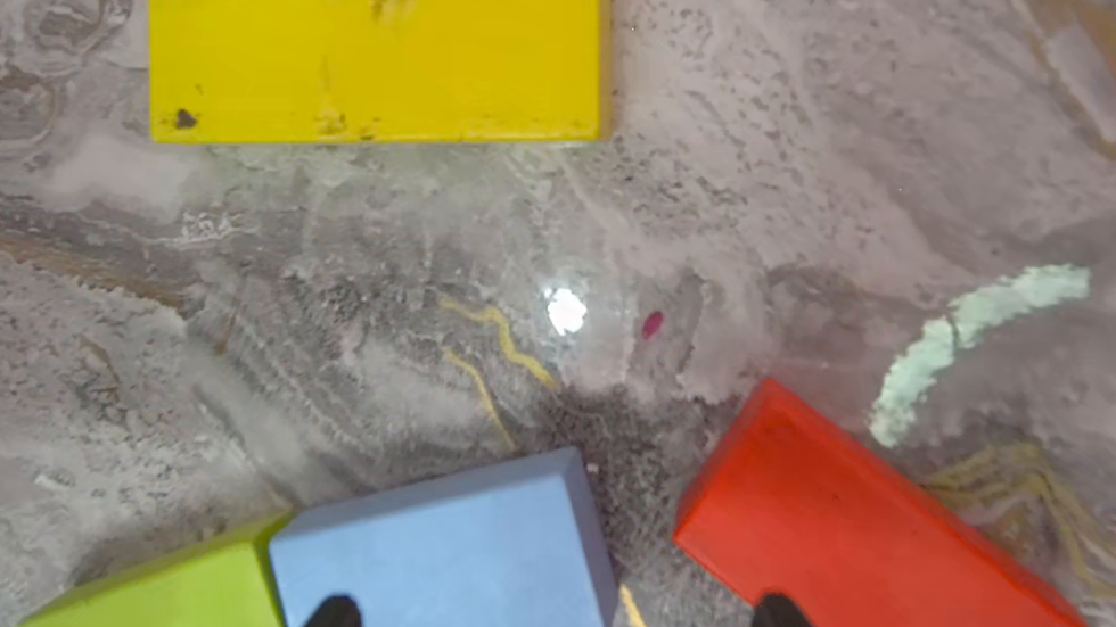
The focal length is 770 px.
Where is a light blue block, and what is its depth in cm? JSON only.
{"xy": [473, 571], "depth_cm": 13.8}
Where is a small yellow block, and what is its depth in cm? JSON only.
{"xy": [404, 55], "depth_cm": 13.7}
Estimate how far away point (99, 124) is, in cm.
16.9
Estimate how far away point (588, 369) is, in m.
0.146
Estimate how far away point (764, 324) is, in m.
0.140
